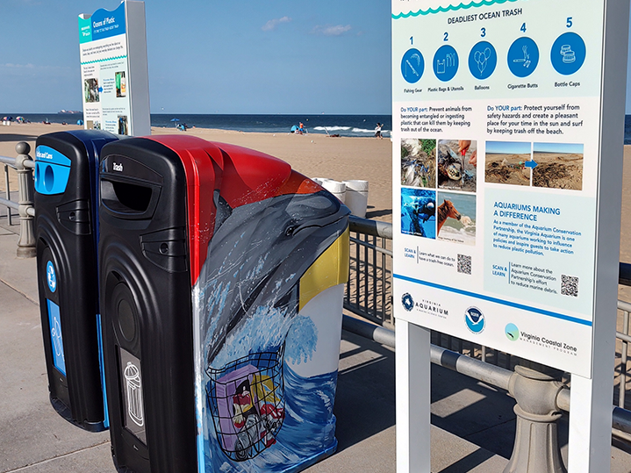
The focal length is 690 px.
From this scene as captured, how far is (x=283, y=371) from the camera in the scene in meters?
3.08

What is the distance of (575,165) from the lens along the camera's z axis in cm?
204

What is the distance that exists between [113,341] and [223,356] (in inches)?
21.3

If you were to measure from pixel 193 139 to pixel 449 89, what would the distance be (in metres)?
1.06

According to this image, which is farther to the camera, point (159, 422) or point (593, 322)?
point (159, 422)

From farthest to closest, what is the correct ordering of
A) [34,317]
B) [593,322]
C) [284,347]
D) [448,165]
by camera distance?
[34,317]
[284,347]
[448,165]
[593,322]

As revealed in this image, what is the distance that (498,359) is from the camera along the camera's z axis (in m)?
4.64

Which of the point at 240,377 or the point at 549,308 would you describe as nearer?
the point at 549,308

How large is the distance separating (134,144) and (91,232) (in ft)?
2.94

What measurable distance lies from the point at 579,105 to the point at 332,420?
1.98 m

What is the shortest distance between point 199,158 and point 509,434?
246cm

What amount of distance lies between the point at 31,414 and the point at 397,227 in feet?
7.95

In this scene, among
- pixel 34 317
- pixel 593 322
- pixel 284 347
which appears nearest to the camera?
pixel 593 322

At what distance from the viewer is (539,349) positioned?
89.4 inches

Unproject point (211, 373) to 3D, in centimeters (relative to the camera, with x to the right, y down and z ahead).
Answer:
(-40, 54, 278)

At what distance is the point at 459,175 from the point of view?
2.45 metres

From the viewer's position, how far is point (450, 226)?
2.52 m

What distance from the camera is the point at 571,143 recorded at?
2040 mm

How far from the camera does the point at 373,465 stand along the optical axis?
3212mm

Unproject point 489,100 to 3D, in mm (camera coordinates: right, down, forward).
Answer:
(592, -464, 2313)

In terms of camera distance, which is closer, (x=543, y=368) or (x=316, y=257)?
(x=543, y=368)

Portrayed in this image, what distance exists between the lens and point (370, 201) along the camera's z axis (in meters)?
17.2

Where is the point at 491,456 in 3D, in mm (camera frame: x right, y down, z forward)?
(843, 1050, 3277)
